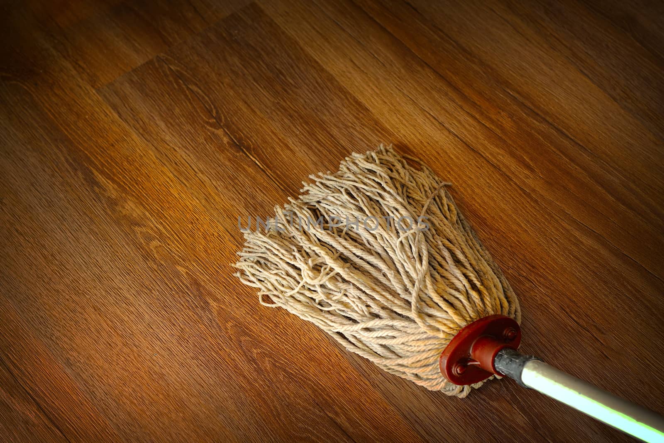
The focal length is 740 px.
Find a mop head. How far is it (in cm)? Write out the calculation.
Position in the image: (378, 265)
Endpoints: (274, 215), (517, 321)
Size in pixels = √((517 - 274)² + (321 - 215)²) = 265 px
True size ≈ 26.0 cm
Distance = focal length × true size / size in pixels = 740 × 26.0 / 265 = 72.6 cm
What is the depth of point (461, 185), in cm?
83.0
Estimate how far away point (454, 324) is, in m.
0.677
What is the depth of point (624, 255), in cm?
79.7
